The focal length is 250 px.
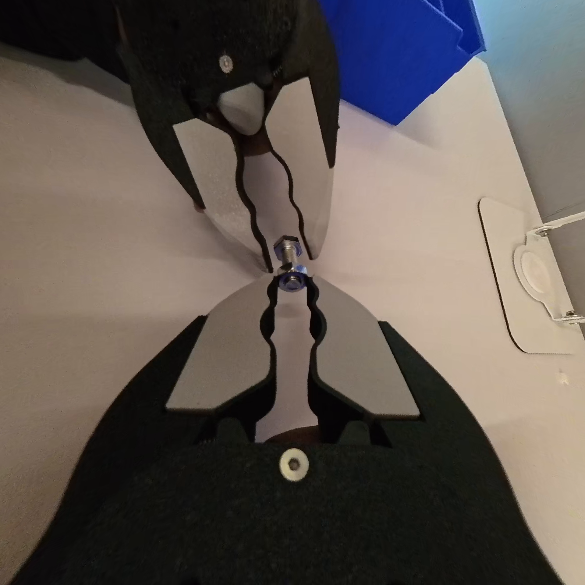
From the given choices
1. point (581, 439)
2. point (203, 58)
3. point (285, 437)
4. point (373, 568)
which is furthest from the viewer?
point (581, 439)

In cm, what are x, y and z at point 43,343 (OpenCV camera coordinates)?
(-13.2, 2.7, 13.1)

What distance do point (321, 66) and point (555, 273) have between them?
0.48m

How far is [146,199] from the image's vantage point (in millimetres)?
171

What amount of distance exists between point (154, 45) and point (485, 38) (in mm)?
772

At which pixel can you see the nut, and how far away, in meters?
[292, 271], 0.130 meters

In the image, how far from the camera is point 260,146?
0.507 ft

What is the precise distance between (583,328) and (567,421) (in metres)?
0.17

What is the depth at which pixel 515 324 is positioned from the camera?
30.4cm

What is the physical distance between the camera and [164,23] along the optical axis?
3.96 inches

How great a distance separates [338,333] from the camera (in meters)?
0.09

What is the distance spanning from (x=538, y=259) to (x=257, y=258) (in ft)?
1.41

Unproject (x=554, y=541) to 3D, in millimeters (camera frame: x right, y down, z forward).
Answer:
(255, 243, 239)

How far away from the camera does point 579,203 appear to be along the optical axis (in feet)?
1.28

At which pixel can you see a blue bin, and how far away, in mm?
[395, 57], 242 mm

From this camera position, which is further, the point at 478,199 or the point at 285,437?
the point at 478,199

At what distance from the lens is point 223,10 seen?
0.10m

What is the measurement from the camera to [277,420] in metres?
0.17

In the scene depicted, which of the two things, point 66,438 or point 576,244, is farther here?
point 576,244
